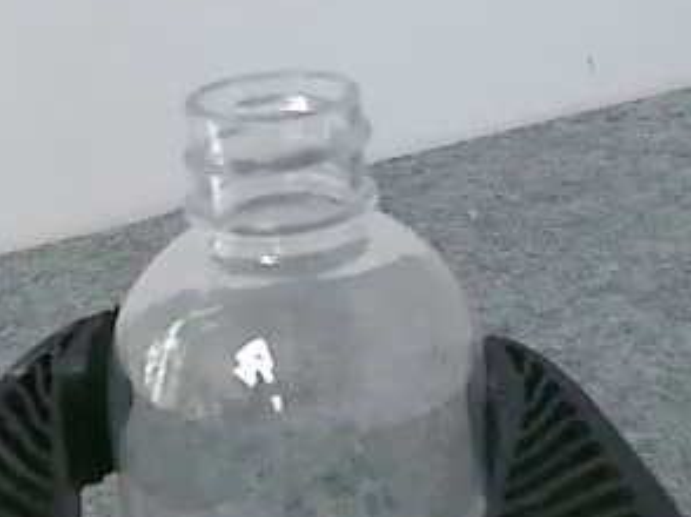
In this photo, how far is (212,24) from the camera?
21.42 inches

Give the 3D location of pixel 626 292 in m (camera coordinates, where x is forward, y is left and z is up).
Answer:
(0.515, -0.135, -0.016)

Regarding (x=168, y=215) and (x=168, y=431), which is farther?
(x=168, y=215)

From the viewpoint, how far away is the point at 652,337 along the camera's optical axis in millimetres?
488

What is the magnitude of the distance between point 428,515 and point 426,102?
0.502 meters

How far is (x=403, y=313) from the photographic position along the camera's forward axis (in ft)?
0.397

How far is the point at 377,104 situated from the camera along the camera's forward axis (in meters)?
0.602

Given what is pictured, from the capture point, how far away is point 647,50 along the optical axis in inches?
25.14

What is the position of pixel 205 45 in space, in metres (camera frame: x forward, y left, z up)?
(0.548, 0.074, 0.112)

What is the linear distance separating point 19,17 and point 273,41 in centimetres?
13.1

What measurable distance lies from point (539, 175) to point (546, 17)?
0.302ft

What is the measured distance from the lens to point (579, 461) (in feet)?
0.359

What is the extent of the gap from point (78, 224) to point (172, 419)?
48.1 centimetres

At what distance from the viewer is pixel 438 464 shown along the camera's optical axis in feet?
0.399

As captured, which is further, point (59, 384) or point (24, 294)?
point (24, 294)

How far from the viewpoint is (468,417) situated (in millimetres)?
124

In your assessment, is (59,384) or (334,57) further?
(334,57)

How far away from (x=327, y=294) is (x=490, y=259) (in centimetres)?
43.7

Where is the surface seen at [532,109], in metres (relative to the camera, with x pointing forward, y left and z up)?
(0.633, -0.113, 0.090)

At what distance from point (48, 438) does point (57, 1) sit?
1.439 feet

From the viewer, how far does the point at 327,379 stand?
0.116 metres
